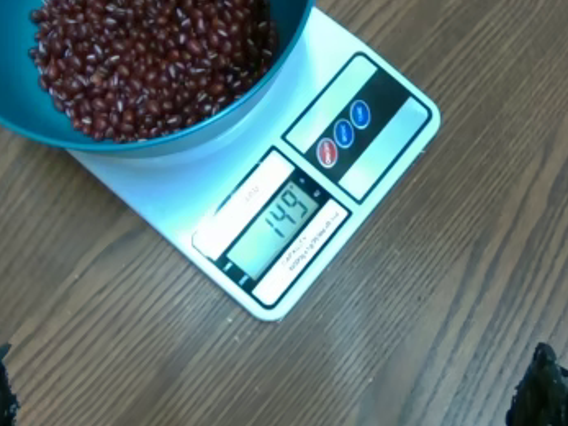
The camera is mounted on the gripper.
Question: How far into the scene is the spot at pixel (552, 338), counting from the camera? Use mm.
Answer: 285 mm

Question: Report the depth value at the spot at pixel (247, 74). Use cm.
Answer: 26.0 cm

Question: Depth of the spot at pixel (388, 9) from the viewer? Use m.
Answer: 0.323 m

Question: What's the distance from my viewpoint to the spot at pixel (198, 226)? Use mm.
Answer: 276 mm

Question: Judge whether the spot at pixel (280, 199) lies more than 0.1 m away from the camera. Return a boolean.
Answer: true

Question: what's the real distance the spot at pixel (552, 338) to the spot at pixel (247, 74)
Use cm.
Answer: 21.1 cm

